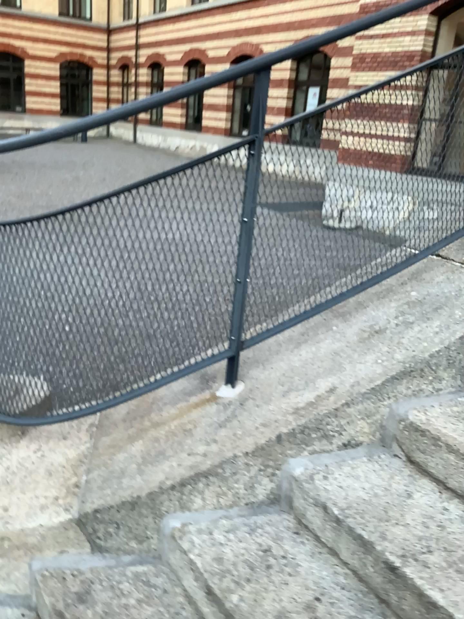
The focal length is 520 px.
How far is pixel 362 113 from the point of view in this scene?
1540 millimetres

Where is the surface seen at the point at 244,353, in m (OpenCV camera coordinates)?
(0.05, 0.18, 1.83)

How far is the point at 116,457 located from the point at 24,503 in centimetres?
28

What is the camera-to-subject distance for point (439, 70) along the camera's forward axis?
1579 mm

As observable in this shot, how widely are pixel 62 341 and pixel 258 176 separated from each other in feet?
2.56

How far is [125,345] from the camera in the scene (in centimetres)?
162

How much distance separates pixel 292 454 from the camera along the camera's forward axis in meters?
1.49

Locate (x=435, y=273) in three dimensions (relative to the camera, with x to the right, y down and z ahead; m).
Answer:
(0.75, -0.11, 1.91)

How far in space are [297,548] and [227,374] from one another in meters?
0.59

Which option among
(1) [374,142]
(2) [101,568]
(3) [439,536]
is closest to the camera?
(3) [439,536]

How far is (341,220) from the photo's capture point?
64.1 inches

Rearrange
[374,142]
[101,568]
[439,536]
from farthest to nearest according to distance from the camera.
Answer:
[374,142], [101,568], [439,536]

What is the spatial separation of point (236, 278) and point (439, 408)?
28.2 inches

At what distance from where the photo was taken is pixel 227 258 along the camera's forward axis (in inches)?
61.5

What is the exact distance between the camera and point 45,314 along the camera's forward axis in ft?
5.23

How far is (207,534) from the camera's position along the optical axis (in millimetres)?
1391

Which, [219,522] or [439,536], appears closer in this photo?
[439,536]

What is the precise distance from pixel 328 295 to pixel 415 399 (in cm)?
43

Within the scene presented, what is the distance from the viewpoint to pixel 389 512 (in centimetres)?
133

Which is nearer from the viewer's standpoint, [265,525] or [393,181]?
[265,525]

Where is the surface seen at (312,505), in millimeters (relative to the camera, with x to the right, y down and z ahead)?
(218, 549, 1404)

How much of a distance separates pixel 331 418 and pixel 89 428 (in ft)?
2.65

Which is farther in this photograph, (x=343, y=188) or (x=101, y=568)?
(x=343, y=188)
